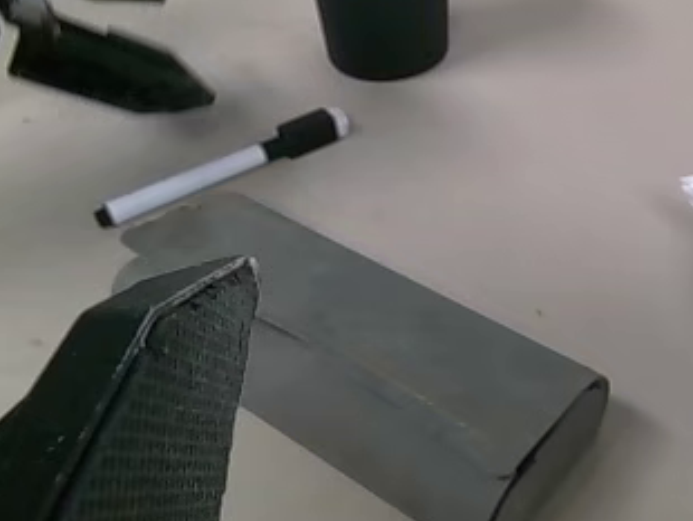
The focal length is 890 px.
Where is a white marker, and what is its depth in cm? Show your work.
Pixel: (320, 128)
Edges: (96, 221), (348, 116)
Span in pixels = √((348 − 96)² + (221 − 116)²) = 273 px
Physical span ≈ 11.2 cm
Distance = focal length × physical span / span in pixels = 890 × 11.2 / 273 = 36.5 cm
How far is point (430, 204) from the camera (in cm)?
35.2
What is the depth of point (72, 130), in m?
0.404
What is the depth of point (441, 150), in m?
0.381
